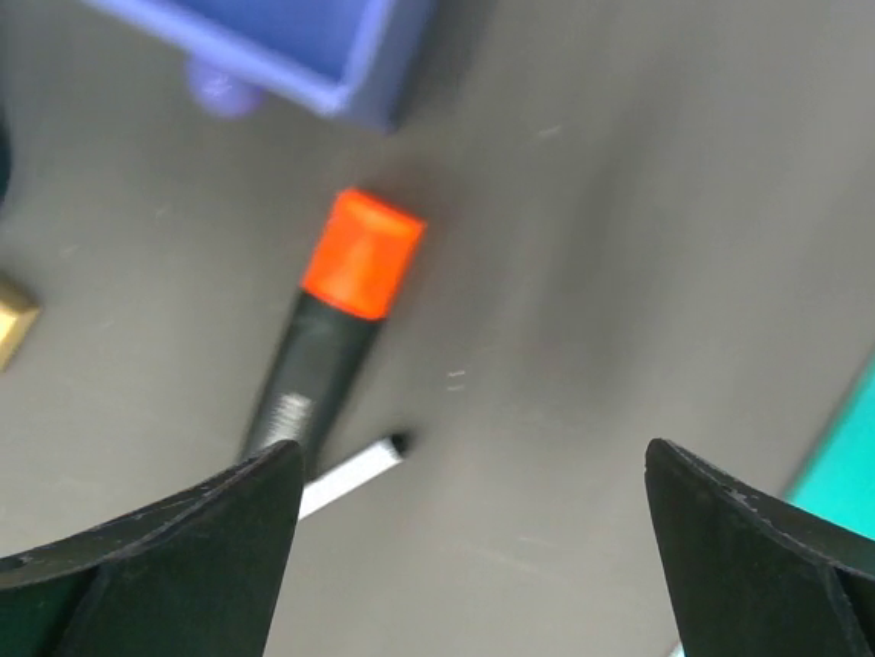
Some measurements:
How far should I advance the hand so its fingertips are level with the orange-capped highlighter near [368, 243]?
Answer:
2.5 inches
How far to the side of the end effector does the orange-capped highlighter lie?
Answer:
Left: 1.3 inches
